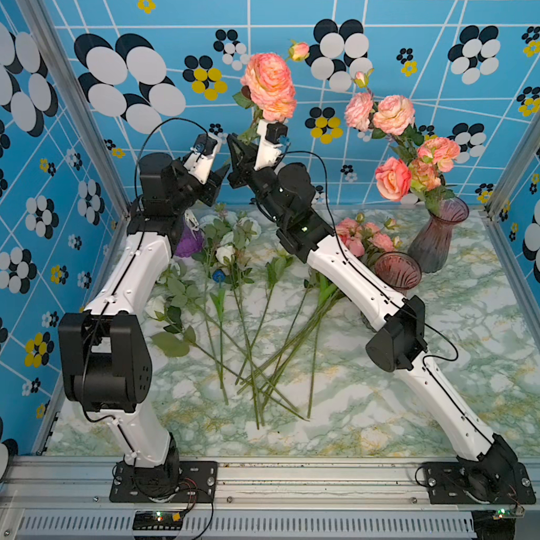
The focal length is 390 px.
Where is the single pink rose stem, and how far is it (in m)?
(393, 178), 0.683 m
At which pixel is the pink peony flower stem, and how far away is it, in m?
(389, 116), 0.749 m
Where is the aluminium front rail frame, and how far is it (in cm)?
(62, 499), 74.8 cm
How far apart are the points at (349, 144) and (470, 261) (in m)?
0.48
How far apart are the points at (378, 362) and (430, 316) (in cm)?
36.5
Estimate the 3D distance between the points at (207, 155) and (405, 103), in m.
0.39
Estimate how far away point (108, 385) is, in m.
0.48
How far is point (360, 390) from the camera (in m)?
0.87
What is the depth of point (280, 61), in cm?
60.1
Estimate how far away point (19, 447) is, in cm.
80.4
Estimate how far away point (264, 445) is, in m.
0.80
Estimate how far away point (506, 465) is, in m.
0.65
